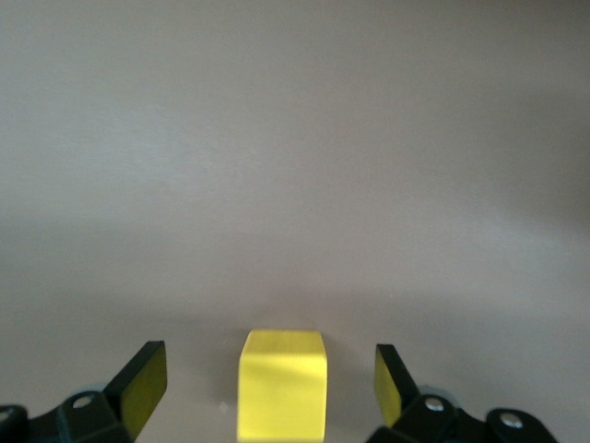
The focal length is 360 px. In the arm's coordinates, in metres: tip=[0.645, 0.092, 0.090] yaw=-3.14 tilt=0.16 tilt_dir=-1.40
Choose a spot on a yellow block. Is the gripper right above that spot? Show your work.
Yellow block: at (281, 384)
Spot straight below the gripper: (284, 313)
Gap right in the image ≈ 0.001 m
Gap up in the image ≈ -0.027 m
Image right, in the arm's axes = (cos(yaw), sin(yaw)) = (cos(-3.14), sin(-3.14)) = (-1.000, -0.002)
Image up, in the arm's axes = (-sin(yaw), cos(yaw)) = (0.002, -1.000)
Move = gap right * image right + gap up * image up = 0.001 * (-1.000, -0.002) + (-0.027) * (0.002, -1.000) = (-0.001, 0.027) m
Goal = tip + move = (0.645, 0.092) + (-0.001, 0.027) = (0.644, 0.119) m
Length of the move = sqrt((-0.001)^2 + 0.027^2) = 0.027 m
Lined up (within 0.02 m)? 0.027 >= 0.02, so no
